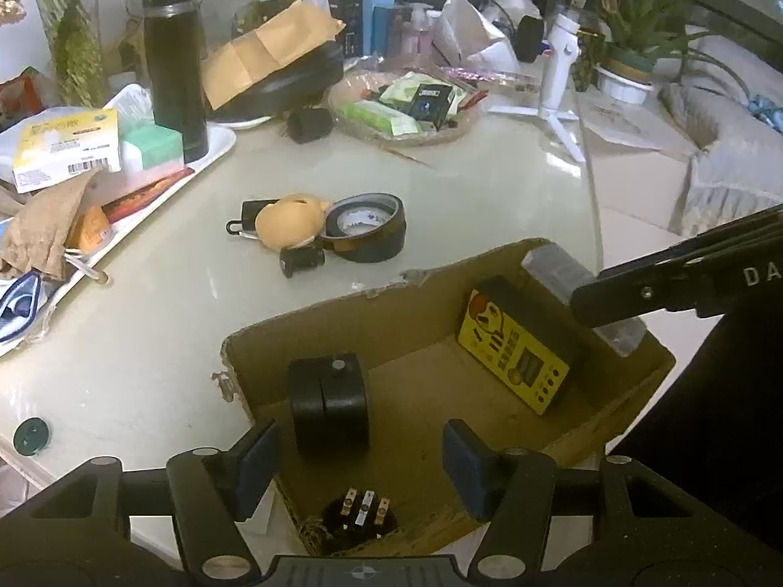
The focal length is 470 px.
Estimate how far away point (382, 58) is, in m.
0.725
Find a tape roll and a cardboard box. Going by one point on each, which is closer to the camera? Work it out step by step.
Tape roll: pixel (326, 390), depth ≈ 23.4 cm
Cardboard box: pixel (423, 381), depth ≈ 30.9 cm
Comparison: 23.4 < 30.9
Closer: tape roll
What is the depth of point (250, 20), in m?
0.676
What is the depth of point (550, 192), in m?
0.521
